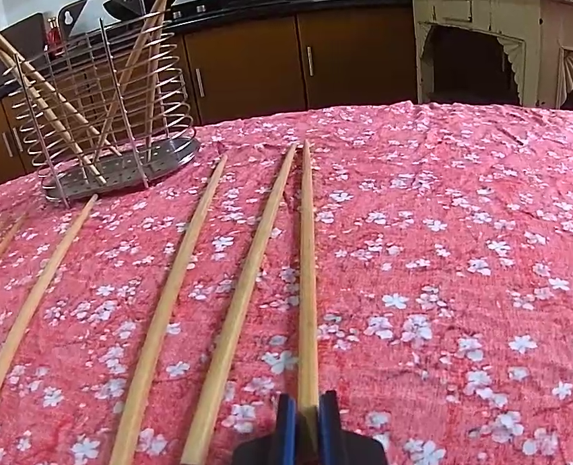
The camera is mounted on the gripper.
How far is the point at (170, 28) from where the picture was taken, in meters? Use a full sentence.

Seen from the camera, the point at (170, 28) lies at a depth of 1.235 m.

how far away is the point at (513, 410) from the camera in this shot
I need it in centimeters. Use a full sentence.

In this image, the depth of the point at (513, 410) is roughly 11.0 cm.

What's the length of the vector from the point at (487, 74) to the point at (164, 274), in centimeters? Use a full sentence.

The point at (487, 74) and the point at (164, 274) sit about 152.7 cm from each other.

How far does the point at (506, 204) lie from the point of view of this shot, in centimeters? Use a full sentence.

Seen from the camera, the point at (506, 204) lies at a depth of 22.1 cm.

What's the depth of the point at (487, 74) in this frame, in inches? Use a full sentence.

The distance between the lens and the point at (487, 74) is 52.8 in.

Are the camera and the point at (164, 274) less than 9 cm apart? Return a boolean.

False

